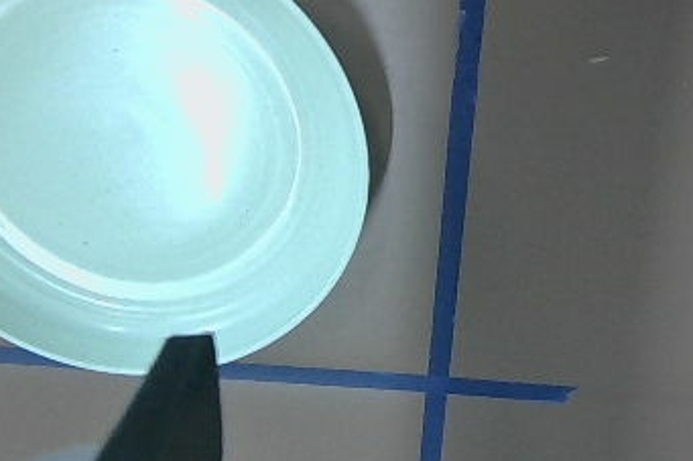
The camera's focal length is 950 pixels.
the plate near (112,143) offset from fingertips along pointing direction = 22.1 centimeters
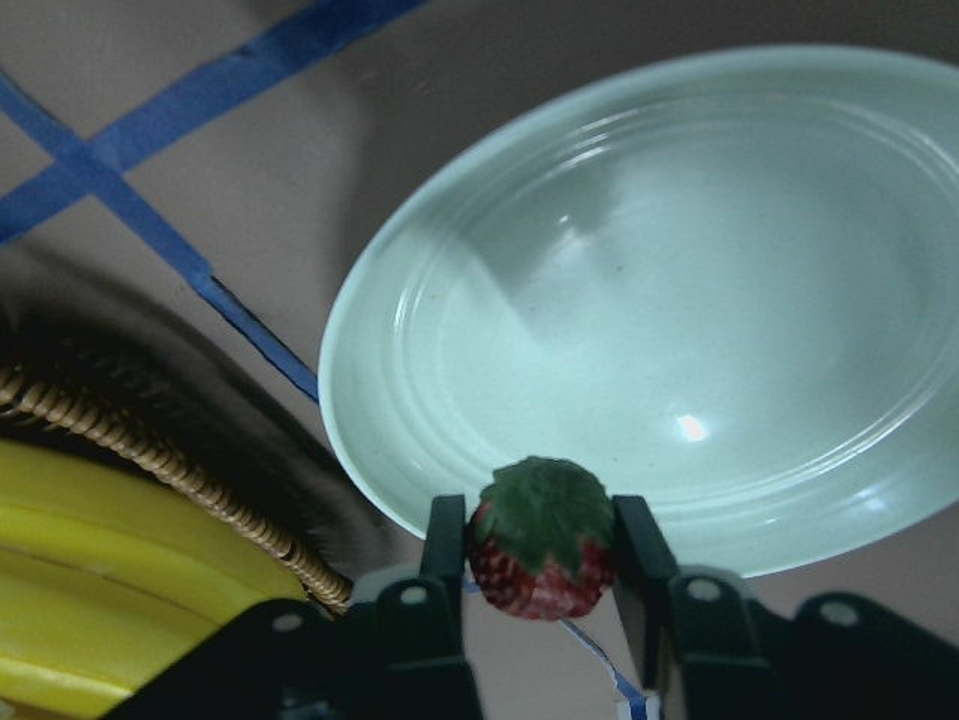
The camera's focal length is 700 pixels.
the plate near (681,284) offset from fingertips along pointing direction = 3.1 centimeters
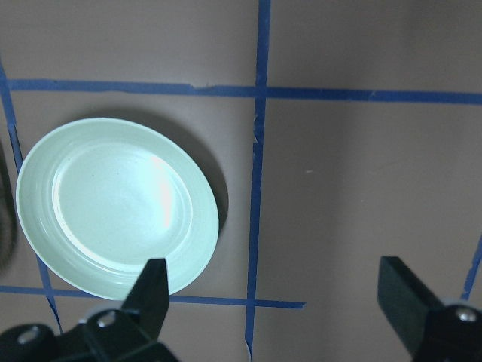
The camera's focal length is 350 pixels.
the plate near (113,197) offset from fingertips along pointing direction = 19.2 centimeters
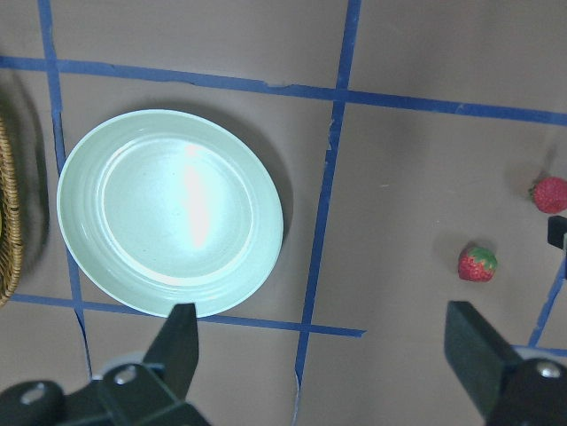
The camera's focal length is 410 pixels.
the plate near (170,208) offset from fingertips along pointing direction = 21.8 centimeters
